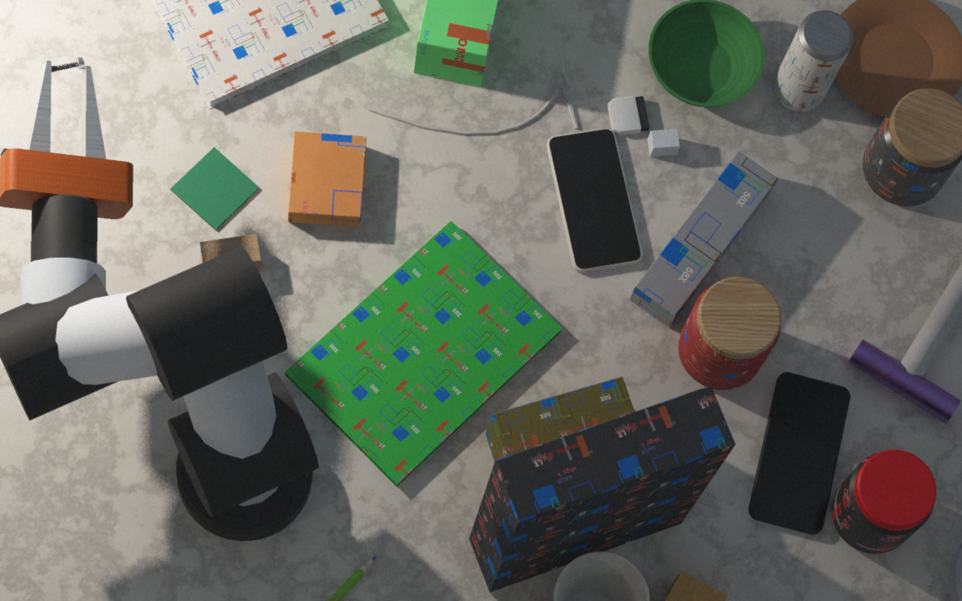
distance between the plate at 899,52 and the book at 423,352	2 ft
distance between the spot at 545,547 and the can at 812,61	2 ft
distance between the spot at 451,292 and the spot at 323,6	1 ft
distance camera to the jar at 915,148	8 ft
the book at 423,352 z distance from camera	8 ft
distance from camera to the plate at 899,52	8 ft
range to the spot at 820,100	8 ft
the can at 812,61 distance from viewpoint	8 ft
